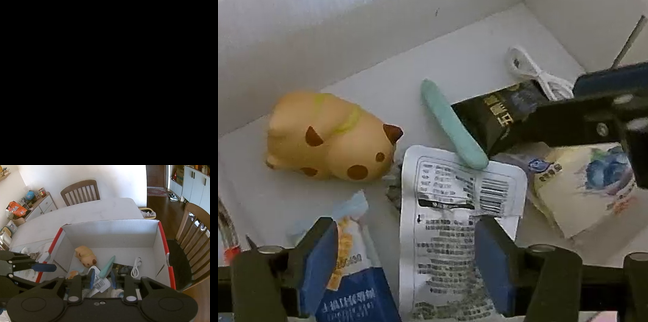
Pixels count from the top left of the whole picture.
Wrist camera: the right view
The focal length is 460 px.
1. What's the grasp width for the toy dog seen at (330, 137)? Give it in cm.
Approx. 4.9 cm
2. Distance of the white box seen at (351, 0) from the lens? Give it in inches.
Approx. 10.4 in
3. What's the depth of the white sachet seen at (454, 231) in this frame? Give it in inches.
Approx. 9.1 in
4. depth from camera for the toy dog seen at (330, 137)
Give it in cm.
Approx. 24.8 cm
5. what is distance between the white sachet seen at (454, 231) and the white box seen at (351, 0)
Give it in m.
Approx. 0.145 m
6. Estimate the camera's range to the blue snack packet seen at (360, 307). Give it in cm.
Approx. 22.0 cm
